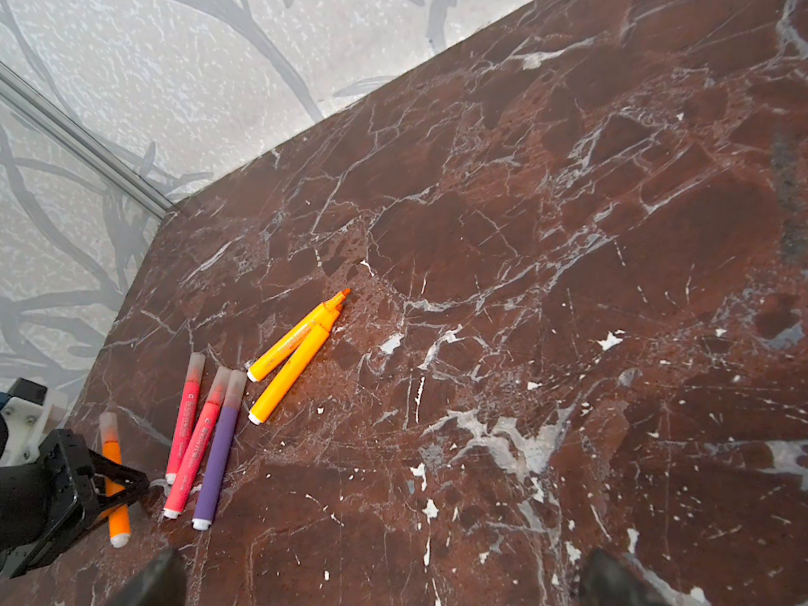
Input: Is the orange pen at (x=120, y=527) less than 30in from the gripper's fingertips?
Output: yes
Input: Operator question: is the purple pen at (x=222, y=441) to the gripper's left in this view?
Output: yes
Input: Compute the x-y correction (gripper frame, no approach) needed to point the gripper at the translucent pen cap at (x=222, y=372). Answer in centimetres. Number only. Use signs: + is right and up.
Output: (-15.0, -16.5)
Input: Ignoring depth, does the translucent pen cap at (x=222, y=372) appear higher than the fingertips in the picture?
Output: yes
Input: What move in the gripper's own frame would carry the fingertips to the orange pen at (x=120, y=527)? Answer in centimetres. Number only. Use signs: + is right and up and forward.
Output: (-22.9, -25.9, 22.4)
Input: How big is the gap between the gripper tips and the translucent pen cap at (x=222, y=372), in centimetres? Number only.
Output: 39.0
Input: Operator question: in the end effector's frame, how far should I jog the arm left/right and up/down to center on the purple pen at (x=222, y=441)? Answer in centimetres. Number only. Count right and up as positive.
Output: (-13.3, -18.7)
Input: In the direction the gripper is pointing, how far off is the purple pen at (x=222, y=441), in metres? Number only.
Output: 0.250
